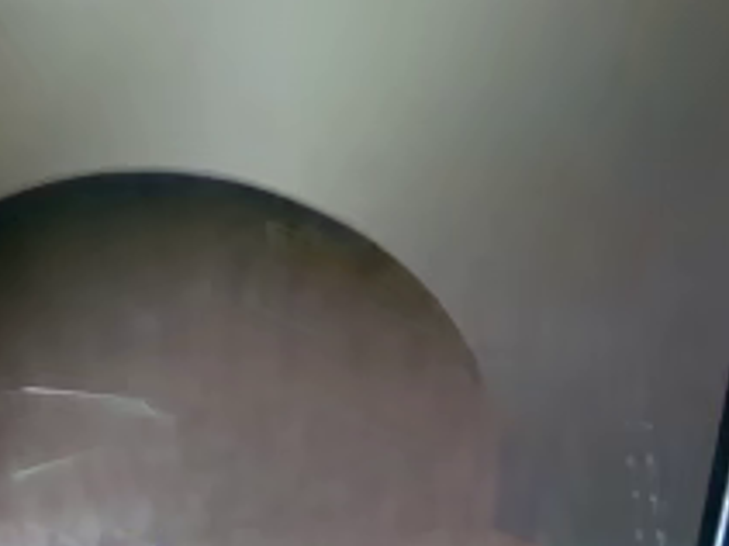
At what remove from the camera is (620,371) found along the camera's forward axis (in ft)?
0.27

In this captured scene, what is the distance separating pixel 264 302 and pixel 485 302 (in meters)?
0.01

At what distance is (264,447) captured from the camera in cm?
8.1

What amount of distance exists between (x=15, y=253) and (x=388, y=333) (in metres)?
0.03

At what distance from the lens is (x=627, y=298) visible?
79mm

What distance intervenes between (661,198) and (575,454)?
0.02 metres

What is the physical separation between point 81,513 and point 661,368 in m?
0.04

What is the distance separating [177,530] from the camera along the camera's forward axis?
0.08m

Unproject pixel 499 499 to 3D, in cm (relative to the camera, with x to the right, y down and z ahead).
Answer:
(1.0, 1.7, 8.4)

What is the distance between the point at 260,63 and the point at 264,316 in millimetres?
18

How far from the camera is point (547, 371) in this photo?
8.1cm

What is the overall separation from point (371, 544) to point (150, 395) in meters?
0.02

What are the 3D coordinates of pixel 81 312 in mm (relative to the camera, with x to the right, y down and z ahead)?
(-20, 3, 76)

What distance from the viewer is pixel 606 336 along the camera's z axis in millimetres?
80

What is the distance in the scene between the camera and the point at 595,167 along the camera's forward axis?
0.07 m

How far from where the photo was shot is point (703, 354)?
0.08 metres

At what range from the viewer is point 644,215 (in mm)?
76

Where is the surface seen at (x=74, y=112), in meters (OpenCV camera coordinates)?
(-0.019, -0.010, 0.070)
